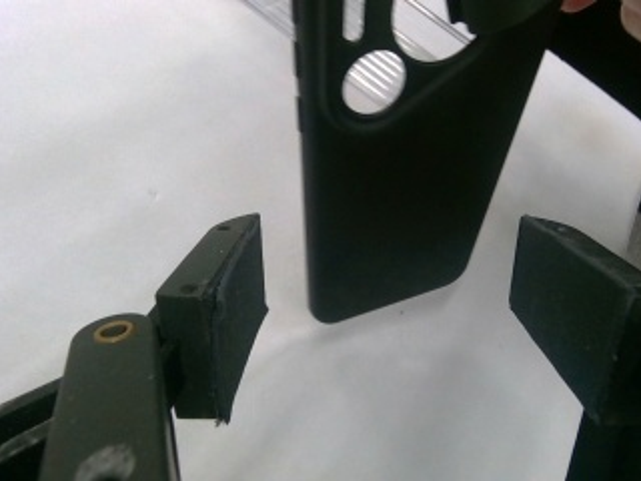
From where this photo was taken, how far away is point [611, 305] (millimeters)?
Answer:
72 millimeters
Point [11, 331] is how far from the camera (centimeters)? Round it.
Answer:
17 centimeters
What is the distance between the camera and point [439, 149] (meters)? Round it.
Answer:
0.14 meters
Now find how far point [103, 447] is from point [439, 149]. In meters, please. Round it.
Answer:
0.12 meters
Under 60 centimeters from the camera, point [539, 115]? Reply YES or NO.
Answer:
YES
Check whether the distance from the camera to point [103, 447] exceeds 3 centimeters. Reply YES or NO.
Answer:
YES
